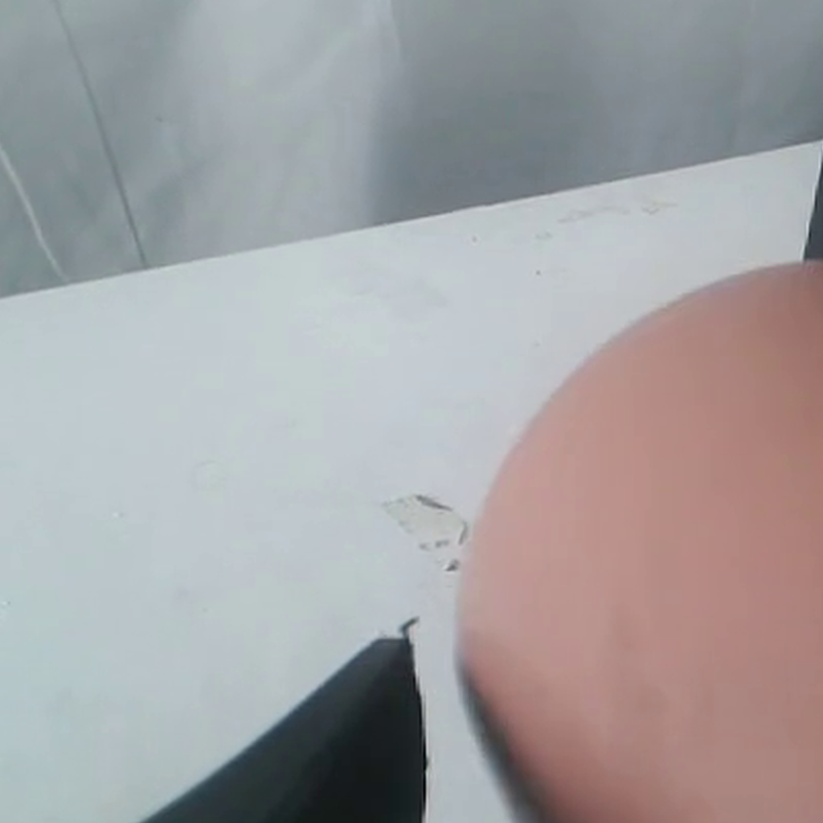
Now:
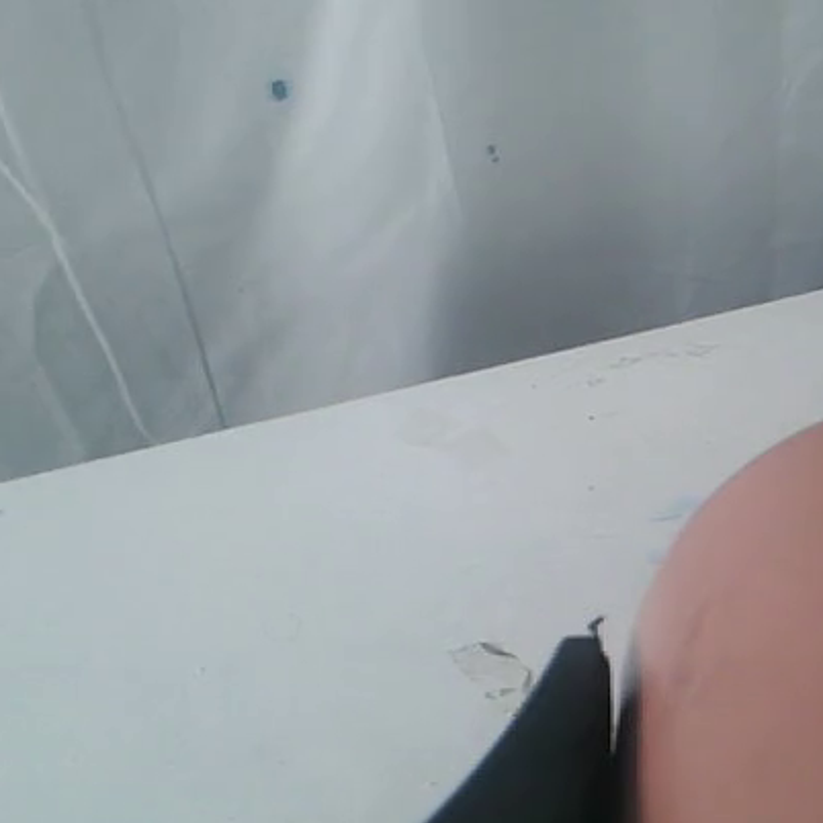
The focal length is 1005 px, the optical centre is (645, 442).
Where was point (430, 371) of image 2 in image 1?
[369, 217]
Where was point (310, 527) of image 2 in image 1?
[237, 375]
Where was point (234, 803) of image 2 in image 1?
[155, 649]
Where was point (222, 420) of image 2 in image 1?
[143, 260]
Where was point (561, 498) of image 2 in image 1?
[503, 354]
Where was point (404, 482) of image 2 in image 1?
[337, 332]
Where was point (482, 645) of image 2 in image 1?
[417, 498]
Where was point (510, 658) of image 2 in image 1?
[447, 510]
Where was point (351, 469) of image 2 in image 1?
[281, 317]
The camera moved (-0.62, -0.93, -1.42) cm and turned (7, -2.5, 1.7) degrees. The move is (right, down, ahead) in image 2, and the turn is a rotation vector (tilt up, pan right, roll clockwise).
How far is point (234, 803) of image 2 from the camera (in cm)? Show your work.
In image 1: (155, 649)
Lens distortion: small
With the camera's turn undone = (155, 649) rotated by (-7, 2.5, -1.7) degrees = (201, 790)
Shift in x = 201 - 234 = -33 px
Pixels from centre = 201 - 645 = -444 px
Depth = (focal length * move right - pixels from centre * move ahead) / shift = (1005 * (-0.62) - (-444) * (-1.42)) / (-33) = (-623.1 - 630.48) / (-33) = -1253.58 / (-33) = 38.0 cm
